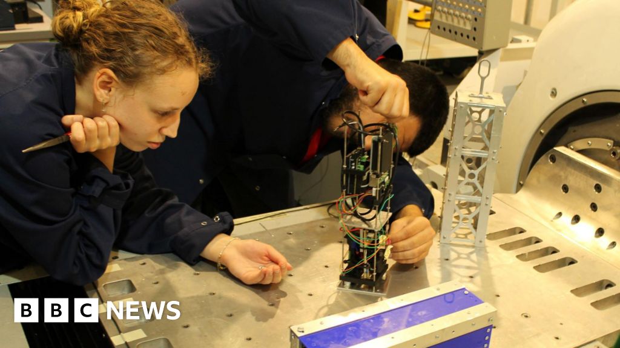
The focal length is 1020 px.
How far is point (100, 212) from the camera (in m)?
1.69
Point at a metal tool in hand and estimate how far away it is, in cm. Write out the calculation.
Location: (49, 142)
Opposite edges: (22, 151), (71, 135)
Span in the image = √((71 − 22)² + (151 − 135)²) = 52 px
Physical span ≈ 8.0 cm
Distance from the camera = focal length × physical span ÷ span in the image = 1020 × 8.0 ÷ 52 = 156.9 cm
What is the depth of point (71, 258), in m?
1.64
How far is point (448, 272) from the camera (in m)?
1.80
